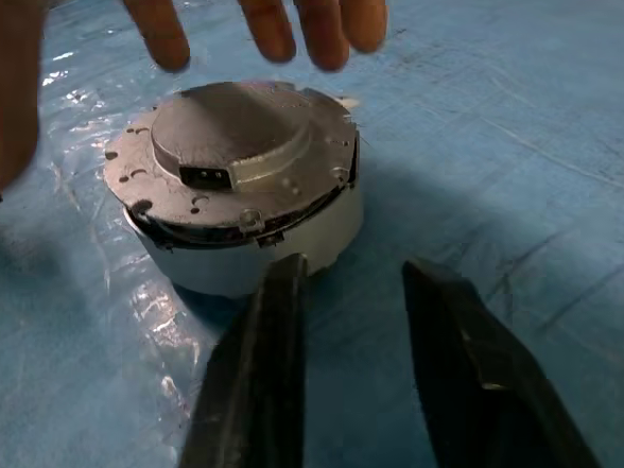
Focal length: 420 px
At what distance from the camera does the surface at [265, 299] appear?
Around 7.7 centimeters.

Estimate the distance from the camera to the surface at [104, 384].
13.9 centimeters.

Between the surface at [265, 299] and the surface at [455, 5], what's the distance?
34.1 centimeters

Which one is closer to the lens, the surface at [74, 161] or the surface at [135, 71], in this image?
The surface at [74, 161] is closer to the camera.

Range to the surface at [509, 348]?
6.7 centimeters.

How far back from the lens is the surface at [258, 84]?
16.8 centimeters from the camera.

depth of the surface at [455, 5]
33.0 centimeters, roughly.

